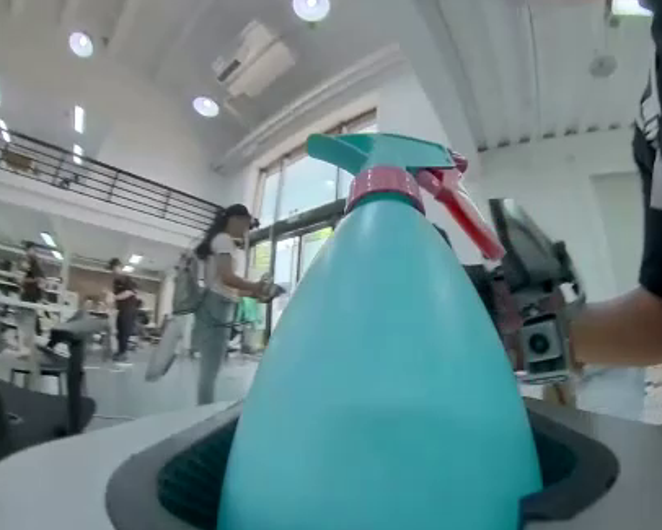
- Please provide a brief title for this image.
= Spray Bottle in a Bright Workspace
- What is the true 3D distance from the bottle at pixel (382, 421) to the spot at pixel (429, 64) (feet)? A rough figure will do.
= 6
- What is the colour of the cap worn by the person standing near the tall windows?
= Black
- I'd like the distance from the camera to the spot at pixel (429, 64). (Unit: feet) A rough figure will do.
= 4
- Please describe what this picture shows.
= A teal spray bottle with a pink collar stands close to the camera in a bright, high-ceilinged indoor space, with several people in the background.
- Range to the spot at pixel (284, 67) (feet)? A rough figure will do.
= 13
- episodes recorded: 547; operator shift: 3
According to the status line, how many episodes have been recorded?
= 547 episodes
